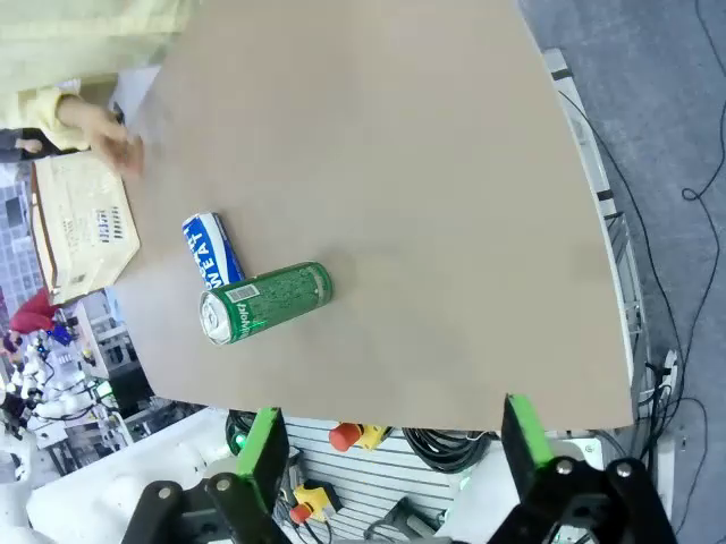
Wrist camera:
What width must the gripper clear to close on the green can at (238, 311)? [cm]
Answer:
I'd put it at 4.6 cm.
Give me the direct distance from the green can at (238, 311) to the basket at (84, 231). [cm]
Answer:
That's roughly 56.2 cm.
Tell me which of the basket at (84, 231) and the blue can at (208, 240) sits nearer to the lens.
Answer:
That would be the blue can.
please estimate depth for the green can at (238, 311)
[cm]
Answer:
32.9 cm from the camera.
